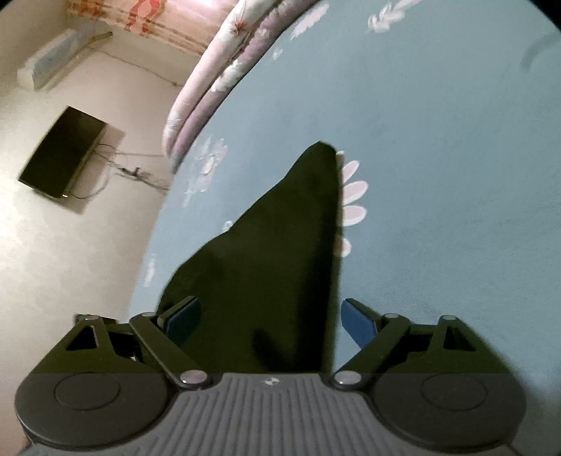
* **the spot at <145, 181> depth from viewpoint:** 184.4 cm.
* **closest to lens, the sheet located at <438, 158> or the spot at <81, 145>:** The sheet located at <438, 158>.
* **z offset the dark flat television located at <63, 151> from the spot at <165, 236>:** 54.6 cm.
* **distance camera to the spot at <345, 72>:** 26.8 cm.
* **farther target (the spot at <80, 206>, the spot at <313, 26>):** The spot at <80, 206>.
* **depth of the spot at <340, 153>:** 22.5 cm.
* **the spot at <80, 206> / the dark flat television located at <63, 151> distance:** 45.7 cm.
